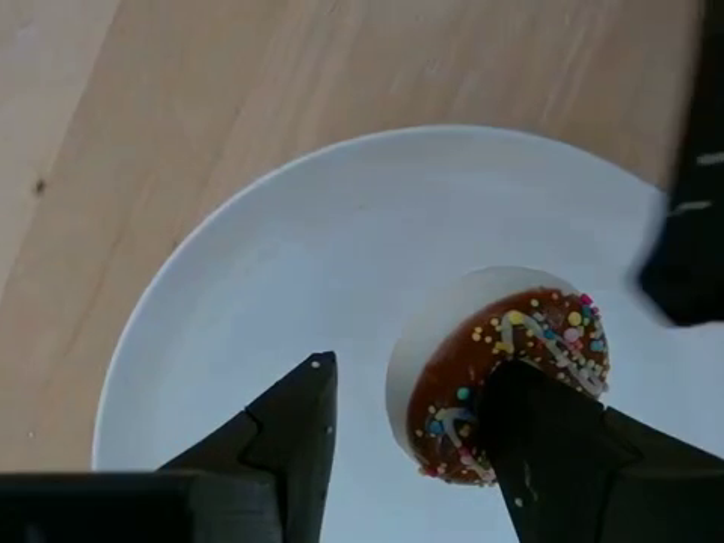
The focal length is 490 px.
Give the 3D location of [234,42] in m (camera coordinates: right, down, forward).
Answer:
(-0.039, -0.070, 0.150)

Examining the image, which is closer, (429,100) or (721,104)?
(721,104)

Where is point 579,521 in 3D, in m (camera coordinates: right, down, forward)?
(0.029, 0.034, 0.065)

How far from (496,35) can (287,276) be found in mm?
98

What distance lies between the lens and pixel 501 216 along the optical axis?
0.143m

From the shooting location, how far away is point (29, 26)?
0.488 feet

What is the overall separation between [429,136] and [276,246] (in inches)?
2.08

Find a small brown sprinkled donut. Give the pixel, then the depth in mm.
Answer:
(534, 323), 100 mm

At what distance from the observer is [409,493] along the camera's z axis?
0.490 ft

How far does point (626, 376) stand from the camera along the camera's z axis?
149 millimetres

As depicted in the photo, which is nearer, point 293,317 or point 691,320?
point 691,320

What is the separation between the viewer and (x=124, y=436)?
14.0cm

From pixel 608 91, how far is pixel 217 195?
127mm

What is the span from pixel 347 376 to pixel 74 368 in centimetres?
8.8

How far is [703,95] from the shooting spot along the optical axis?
0.225 feet

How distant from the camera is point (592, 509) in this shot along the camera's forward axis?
63 mm

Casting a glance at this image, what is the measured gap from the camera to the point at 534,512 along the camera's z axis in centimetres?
7.8
